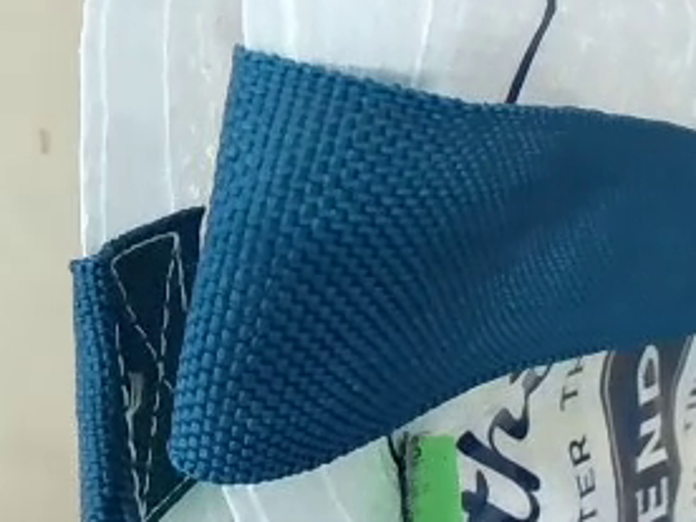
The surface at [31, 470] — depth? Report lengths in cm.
49.2 cm.
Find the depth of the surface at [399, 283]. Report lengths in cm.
9.4 cm.
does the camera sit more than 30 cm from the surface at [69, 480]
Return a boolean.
True
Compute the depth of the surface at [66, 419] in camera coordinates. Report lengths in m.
0.475 m.
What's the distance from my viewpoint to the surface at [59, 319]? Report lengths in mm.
465 mm.
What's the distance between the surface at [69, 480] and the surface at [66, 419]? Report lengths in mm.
37 mm.
